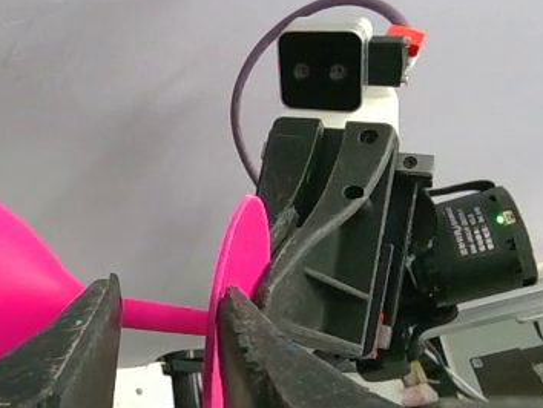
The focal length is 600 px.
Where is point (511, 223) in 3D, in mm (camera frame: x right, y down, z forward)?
(119, 10, 325)

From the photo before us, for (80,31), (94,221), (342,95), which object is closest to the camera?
(342,95)

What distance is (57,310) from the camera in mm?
150

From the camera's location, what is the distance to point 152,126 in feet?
2.040

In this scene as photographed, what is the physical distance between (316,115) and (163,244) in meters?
0.428

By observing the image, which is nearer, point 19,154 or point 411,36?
point 411,36

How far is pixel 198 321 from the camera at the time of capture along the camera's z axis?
15.9cm

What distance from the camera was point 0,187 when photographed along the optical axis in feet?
2.183

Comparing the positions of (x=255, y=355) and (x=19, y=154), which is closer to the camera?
(x=255, y=355)

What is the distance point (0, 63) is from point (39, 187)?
0.486 ft

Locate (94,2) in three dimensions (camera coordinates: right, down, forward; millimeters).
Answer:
(-169, -193, 557)

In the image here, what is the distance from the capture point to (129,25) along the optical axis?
567 millimetres

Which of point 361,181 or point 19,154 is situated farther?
point 19,154

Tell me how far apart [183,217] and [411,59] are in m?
0.408

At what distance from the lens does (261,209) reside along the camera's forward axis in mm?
178

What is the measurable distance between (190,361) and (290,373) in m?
0.515

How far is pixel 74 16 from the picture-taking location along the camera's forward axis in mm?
563

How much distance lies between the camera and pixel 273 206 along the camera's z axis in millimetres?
244

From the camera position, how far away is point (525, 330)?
0.745m

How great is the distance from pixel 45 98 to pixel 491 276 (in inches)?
18.59

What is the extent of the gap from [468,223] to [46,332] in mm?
268

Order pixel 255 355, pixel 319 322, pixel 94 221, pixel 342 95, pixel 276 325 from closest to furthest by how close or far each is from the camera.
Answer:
pixel 255 355 < pixel 276 325 < pixel 319 322 < pixel 342 95 < pixel 94 221

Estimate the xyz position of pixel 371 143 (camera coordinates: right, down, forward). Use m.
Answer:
(0.041, -0.025, 0.265)
